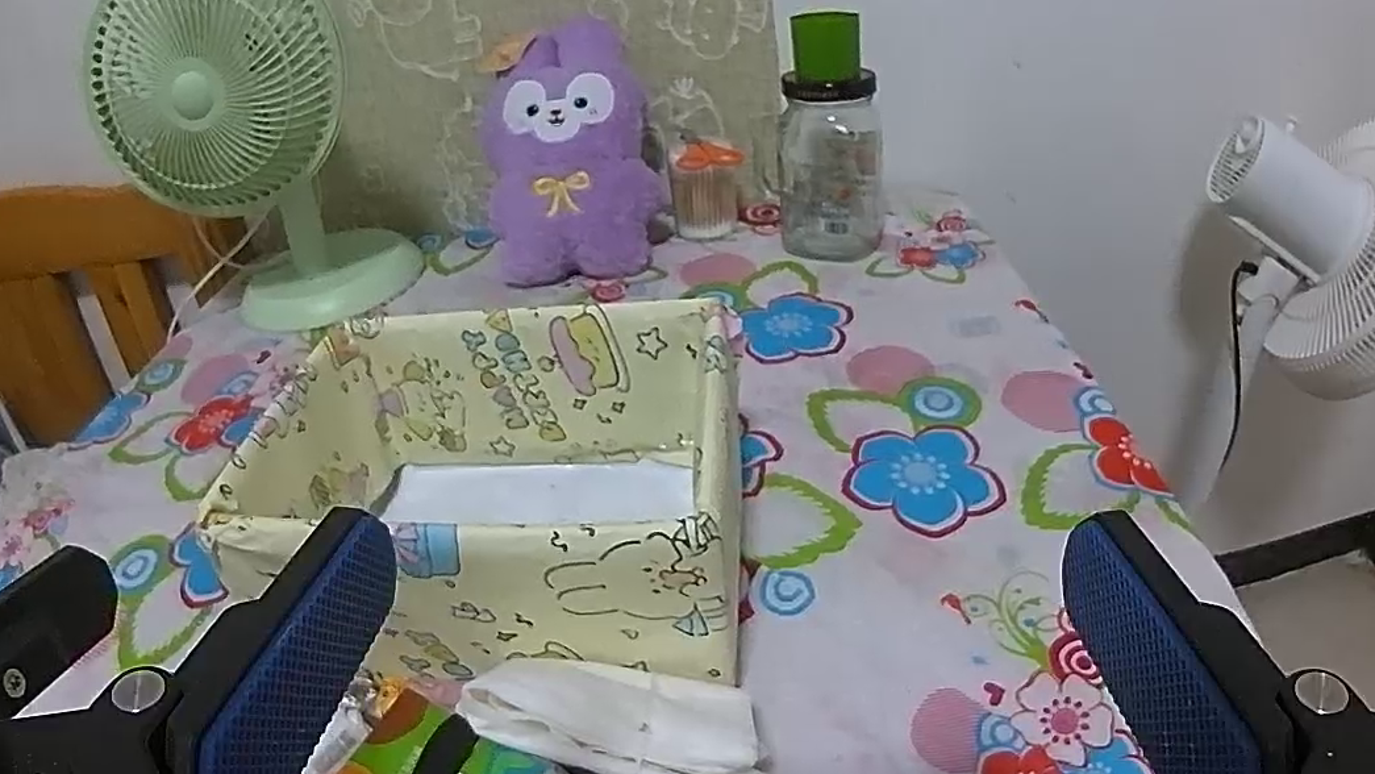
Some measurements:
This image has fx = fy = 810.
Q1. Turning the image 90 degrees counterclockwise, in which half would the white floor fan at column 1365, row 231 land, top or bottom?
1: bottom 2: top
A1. 2: top

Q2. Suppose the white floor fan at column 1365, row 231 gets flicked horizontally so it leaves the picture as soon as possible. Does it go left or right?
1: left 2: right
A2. 2: right

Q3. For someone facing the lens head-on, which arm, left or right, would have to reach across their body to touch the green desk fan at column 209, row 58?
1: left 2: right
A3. 1: left

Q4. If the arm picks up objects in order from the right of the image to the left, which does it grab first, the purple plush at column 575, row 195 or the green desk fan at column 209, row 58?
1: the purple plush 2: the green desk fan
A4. 1: the purple plush

